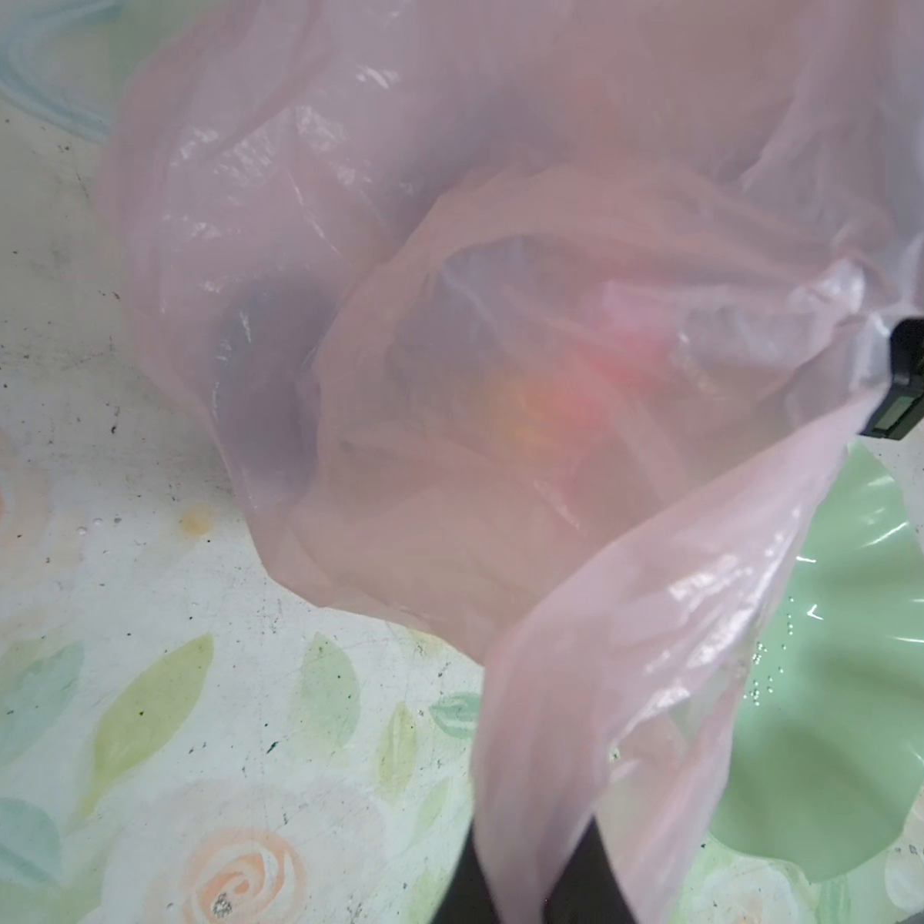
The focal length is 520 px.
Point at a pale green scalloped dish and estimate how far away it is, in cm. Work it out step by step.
Pixel: (842, 714)
Opposite edges: (781, 859), (914, 535)
Span in the image = √((914 − 781)² + (859 − 535)²) = 350 px
Real span ≈ 19.9 cm
Distance from the camera = focal length × real span / span in the image = 520 × 19.9 / 350 = 29.6 cm
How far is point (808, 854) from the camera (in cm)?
25.4
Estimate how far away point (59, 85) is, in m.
0.233
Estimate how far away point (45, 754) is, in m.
0.192
